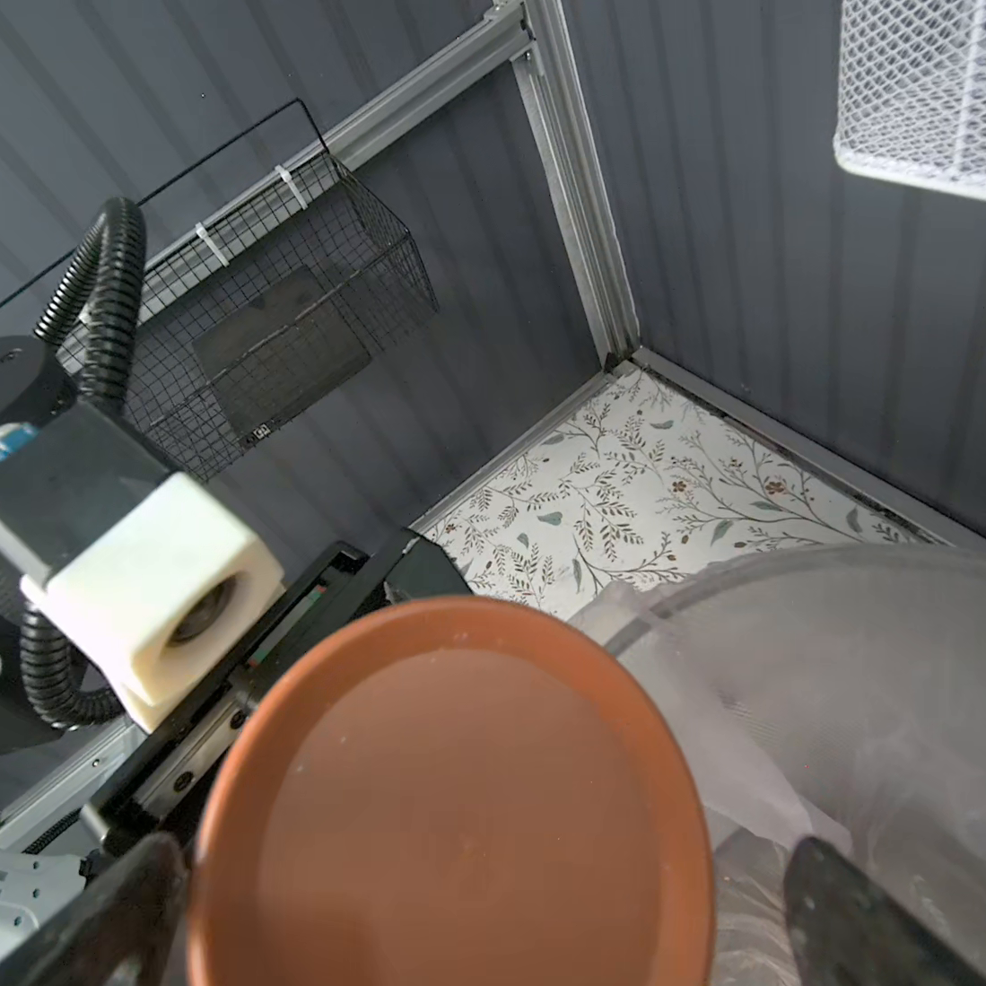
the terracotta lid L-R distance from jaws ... 6 mm left.
